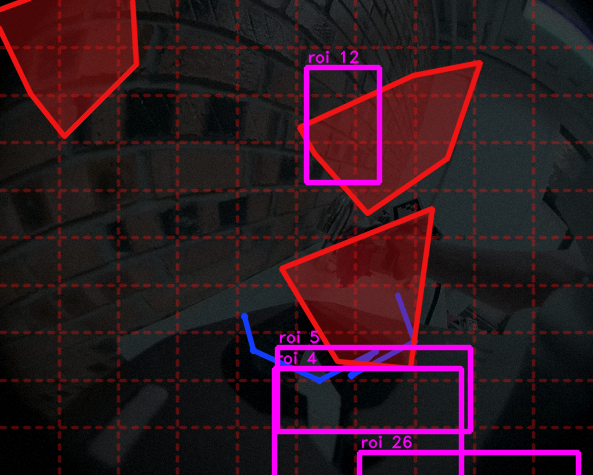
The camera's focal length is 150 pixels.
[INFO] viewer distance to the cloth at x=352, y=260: 33.4 centimetres
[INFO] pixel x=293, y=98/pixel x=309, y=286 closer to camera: Pixel x=293, y=98
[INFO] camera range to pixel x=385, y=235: 23.3 centimetres
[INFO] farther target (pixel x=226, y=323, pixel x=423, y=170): Pixel x=423, y=170
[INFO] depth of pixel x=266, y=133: 17.2 centimetres
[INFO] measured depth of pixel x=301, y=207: 31.9 centimetres
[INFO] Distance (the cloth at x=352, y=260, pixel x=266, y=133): 30.3 centimetres
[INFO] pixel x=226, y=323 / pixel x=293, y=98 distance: 25.9 centimetres
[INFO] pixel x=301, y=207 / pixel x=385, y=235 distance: 17.9 centimetres
